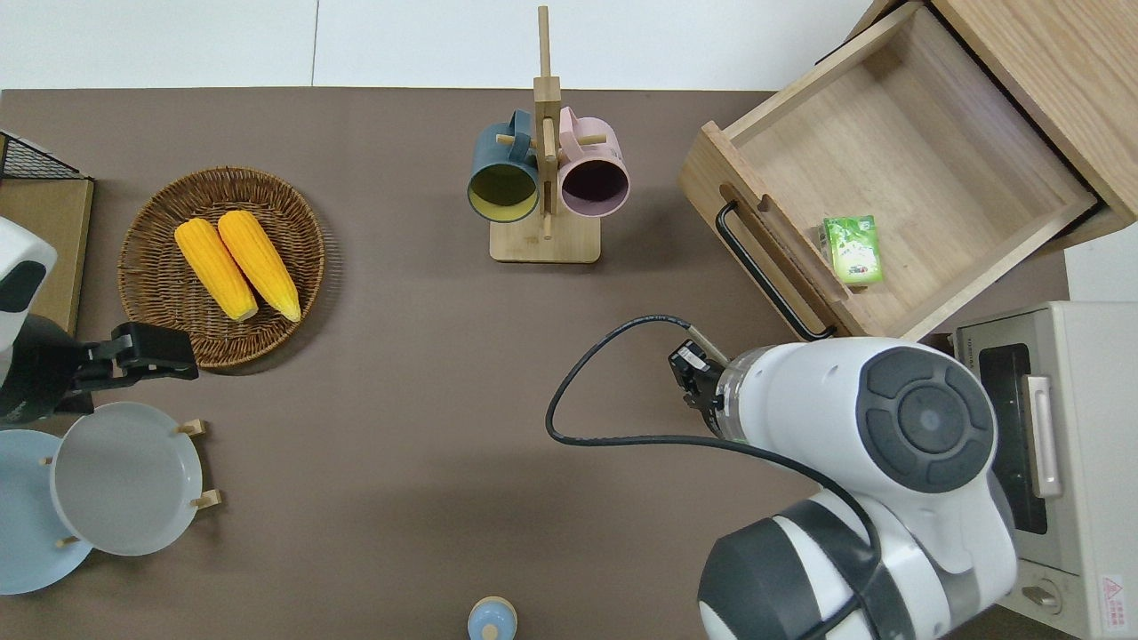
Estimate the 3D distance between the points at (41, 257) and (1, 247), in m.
0.017
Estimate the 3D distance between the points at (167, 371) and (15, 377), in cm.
11.3
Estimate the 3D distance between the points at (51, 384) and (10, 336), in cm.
5.4
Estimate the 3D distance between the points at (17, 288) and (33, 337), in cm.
4.8
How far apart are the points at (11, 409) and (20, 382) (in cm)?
2.1
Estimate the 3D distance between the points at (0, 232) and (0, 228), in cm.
0.3
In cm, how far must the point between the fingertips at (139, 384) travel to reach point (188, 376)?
5.1
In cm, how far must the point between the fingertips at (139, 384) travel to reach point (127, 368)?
7.1
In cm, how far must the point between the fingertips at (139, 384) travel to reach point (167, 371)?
7.2
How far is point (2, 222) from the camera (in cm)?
34.8
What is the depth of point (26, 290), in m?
0.350
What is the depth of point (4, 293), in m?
0.338
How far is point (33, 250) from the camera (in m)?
0.345
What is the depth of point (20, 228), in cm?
35.1
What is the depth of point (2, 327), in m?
0.342
